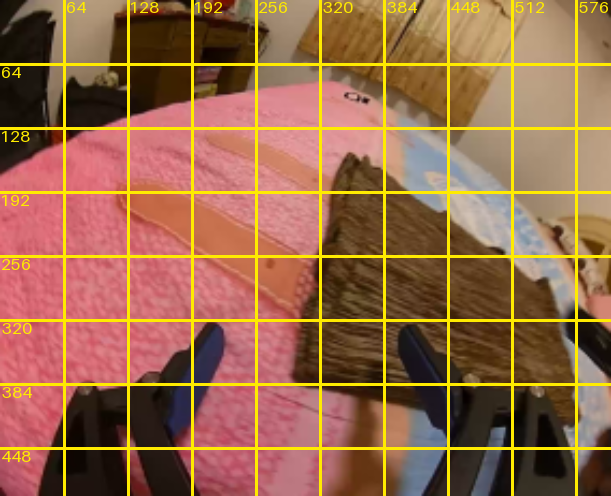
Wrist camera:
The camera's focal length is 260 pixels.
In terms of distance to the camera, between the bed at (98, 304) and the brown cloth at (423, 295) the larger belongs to the brown cloth.
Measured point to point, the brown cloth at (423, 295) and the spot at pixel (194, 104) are 13.5 inches apart.
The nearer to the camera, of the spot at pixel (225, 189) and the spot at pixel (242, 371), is the spot at pixel (242, 371).
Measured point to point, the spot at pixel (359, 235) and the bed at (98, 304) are 6.5 inches apart.
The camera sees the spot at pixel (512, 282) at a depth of 10.1 inches.
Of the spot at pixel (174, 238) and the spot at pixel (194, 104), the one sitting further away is the spot at pixel (194, 104).
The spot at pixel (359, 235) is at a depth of 7.1 inches.
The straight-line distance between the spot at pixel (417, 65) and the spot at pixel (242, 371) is 85.5 inches.
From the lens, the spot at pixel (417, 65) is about 57.2 inches away.
